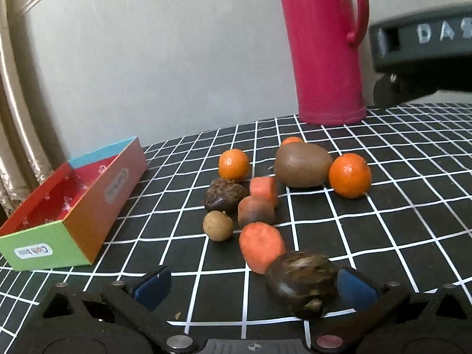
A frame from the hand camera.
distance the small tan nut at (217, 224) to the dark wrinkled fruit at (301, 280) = 9.4cm
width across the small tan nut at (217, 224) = 2.5cm
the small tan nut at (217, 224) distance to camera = 20.7cm
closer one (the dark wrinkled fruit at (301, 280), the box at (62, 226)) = the dark wrinkled fruit
